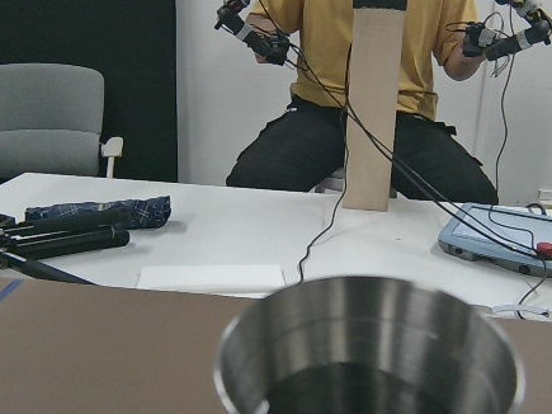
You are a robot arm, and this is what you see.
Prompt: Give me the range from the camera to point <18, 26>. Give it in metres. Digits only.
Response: 2.232

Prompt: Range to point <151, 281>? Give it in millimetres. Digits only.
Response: 857

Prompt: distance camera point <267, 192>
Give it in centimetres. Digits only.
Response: 128.7

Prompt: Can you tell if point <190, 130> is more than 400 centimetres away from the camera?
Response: nope

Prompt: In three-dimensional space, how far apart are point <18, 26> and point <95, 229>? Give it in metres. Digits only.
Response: 1.612

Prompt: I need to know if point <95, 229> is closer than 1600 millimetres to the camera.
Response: yep

